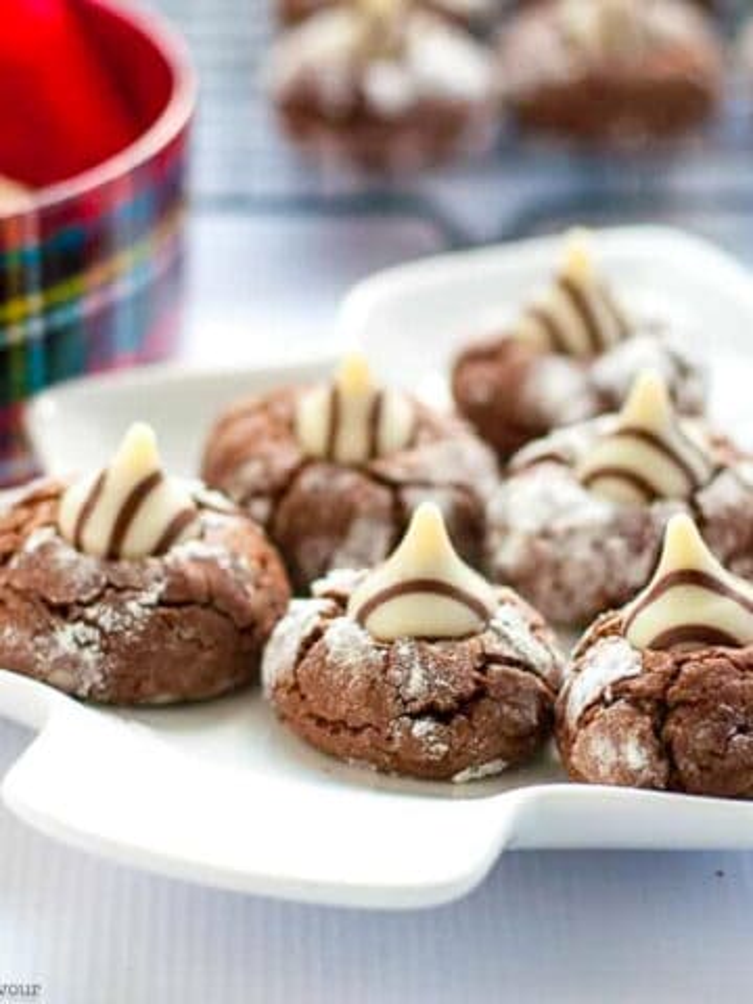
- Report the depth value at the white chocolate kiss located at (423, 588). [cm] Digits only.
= 53.1
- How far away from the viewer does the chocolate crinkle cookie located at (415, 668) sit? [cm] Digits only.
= 52.7
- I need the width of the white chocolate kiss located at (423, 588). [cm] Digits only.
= 2.0
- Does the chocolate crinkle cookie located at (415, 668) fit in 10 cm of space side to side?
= yes
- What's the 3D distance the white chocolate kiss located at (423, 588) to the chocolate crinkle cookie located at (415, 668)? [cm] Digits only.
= 1.3
